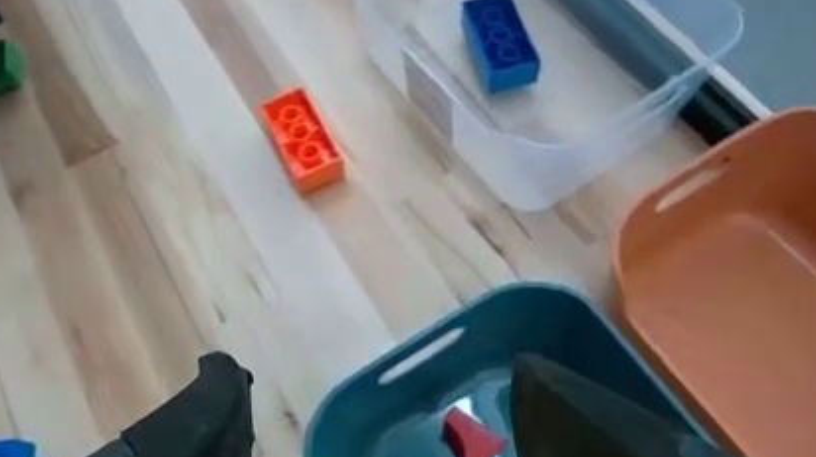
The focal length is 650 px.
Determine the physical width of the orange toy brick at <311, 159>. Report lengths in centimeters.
Roughly 3.3 centimetres.
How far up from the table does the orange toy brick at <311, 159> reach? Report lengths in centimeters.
It stands 2.3 centimetres high.
